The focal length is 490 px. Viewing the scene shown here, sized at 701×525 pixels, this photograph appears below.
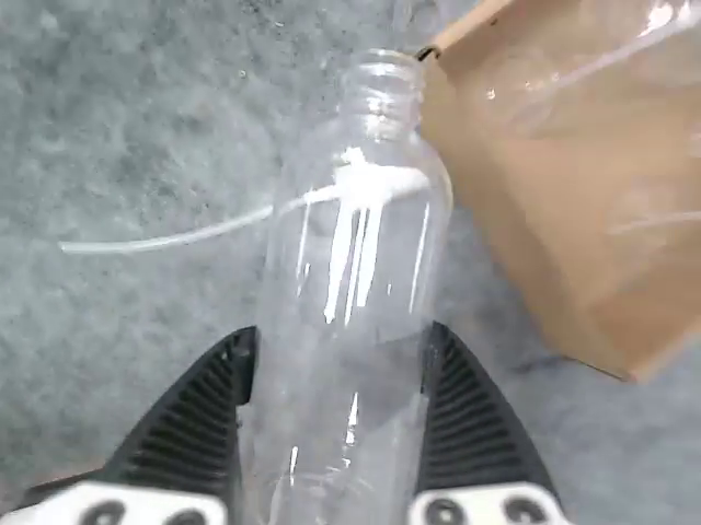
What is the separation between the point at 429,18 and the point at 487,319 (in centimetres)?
13.5

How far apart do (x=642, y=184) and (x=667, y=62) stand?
5.7 centimetres

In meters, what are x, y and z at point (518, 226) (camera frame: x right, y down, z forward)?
(0.061, -0.014, 0.190)

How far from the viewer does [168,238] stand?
0.200m

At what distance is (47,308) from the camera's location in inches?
7.63

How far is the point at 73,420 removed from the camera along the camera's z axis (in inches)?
7.84

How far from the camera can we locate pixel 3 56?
184 millimetres

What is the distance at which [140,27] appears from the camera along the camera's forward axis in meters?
0.193

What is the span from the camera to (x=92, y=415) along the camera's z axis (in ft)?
0.657

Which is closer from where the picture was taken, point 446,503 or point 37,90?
point 446,503

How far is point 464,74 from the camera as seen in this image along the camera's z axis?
0.214 metres

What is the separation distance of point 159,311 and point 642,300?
21.1 cm

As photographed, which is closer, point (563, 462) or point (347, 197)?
point (347, 197)

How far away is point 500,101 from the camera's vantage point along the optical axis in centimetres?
22.0

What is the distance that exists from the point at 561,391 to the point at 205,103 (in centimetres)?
20.8

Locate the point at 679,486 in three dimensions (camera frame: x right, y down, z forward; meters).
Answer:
(0.169, 0.118, 0.260)
